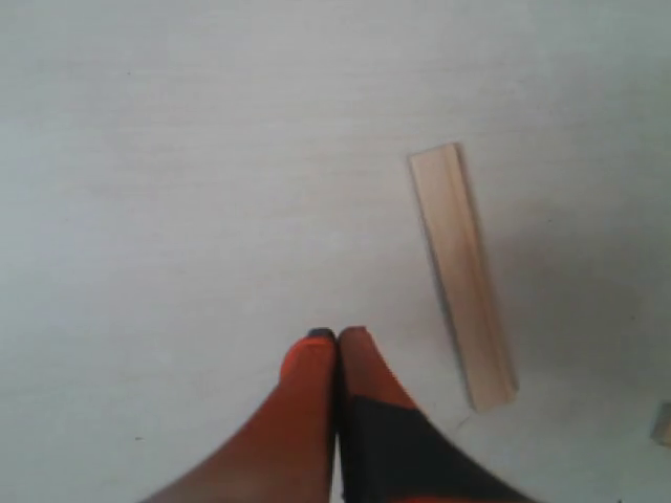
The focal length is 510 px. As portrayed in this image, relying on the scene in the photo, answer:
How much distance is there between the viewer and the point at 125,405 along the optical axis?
0.629 feet

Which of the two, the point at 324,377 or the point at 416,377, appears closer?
the point at 324,377

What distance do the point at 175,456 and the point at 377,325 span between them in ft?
0.301

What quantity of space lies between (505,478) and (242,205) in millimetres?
165

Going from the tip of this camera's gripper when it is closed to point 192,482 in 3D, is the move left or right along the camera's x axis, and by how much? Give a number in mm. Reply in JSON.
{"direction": "left", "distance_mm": 18}

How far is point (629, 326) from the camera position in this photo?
23.1cm

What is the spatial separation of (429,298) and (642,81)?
0.127 metres

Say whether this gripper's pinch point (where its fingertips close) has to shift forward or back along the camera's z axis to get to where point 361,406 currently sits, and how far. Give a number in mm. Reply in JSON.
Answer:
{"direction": "back", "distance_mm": 36}

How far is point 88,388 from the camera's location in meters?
0.189

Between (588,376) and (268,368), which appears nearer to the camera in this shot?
(268,368)

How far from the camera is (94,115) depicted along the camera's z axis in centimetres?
17.9

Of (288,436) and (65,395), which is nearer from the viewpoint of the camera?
(288,436)

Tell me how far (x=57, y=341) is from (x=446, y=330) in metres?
0.147

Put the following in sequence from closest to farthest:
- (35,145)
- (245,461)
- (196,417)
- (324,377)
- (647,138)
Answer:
1. (245,461)
2. (324,377)
3. (35,145)
4. (196,417)
5. (647,138)

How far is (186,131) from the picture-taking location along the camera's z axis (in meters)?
0.185

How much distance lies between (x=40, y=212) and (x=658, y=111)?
0.246 meters

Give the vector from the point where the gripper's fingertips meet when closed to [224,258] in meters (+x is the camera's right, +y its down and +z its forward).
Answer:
(-0.042, -0.021, 0.073)

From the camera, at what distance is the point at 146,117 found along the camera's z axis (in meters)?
0.182

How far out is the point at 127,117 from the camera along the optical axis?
18.1 cm

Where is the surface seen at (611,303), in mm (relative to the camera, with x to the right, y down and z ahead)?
(122, 33, 228)

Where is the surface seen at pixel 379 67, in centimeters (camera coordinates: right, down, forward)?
(1.7, -6.1, 19.6)

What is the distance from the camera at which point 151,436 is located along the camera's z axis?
195mm

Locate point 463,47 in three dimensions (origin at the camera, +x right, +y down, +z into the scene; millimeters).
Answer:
(50, -70, 201)

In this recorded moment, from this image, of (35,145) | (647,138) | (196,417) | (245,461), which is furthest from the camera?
(647,138)

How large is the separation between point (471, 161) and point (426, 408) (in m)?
0.104

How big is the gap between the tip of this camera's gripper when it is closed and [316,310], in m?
0.083

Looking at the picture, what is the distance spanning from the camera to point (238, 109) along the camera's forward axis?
0.616 feet
